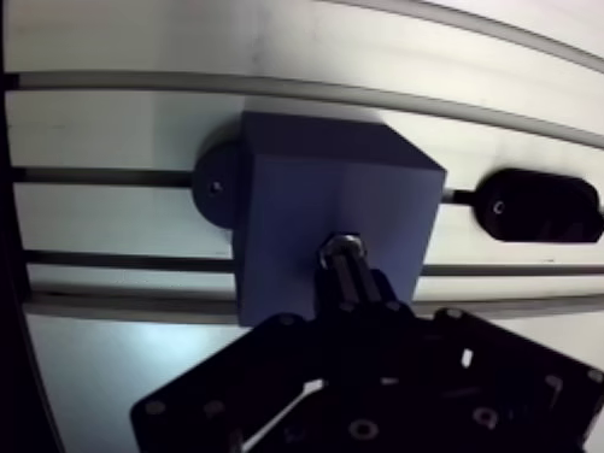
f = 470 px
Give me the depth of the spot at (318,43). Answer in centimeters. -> Close to 20.9 cm.
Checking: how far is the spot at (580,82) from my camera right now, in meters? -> Close to 0.241 m.
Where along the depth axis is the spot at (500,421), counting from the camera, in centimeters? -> I'd estimate 8.1 cm.
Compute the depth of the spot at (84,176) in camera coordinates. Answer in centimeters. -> 22.2 cm or so.
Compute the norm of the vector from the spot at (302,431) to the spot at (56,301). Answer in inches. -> Roughly 8.2 in.
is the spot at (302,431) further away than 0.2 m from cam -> no
